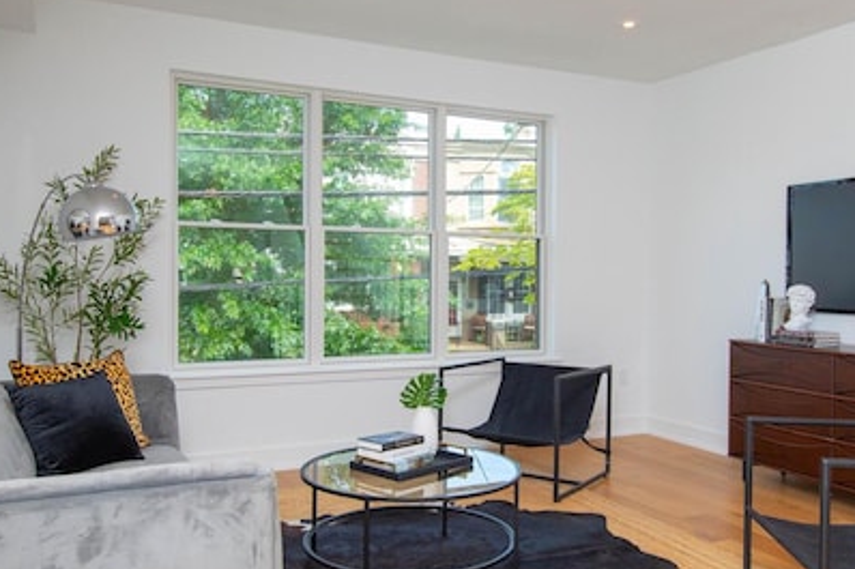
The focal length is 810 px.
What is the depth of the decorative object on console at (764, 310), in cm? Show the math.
Endpoints: (768, 280), (764, 342)
True size ≈ 37.9 cm
Apparent size = √((768 − 764)² + (342 − 280)²) = 62 px
Distance = focal length × true size ÷ apparent size = 810 × 37.9 ÷ 62 = 495.1 cm
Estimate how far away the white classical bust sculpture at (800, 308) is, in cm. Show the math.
Endpoints: (802, 284), (796, 332)
True size ≈ 28.5 cm
Apparent size = √((802 − 796)² + (332 − 284)²) = 48 px
Distance = focal length × true size ÷ apparent size = 810 × 28.5 ÷ 48 = 480.9 cm
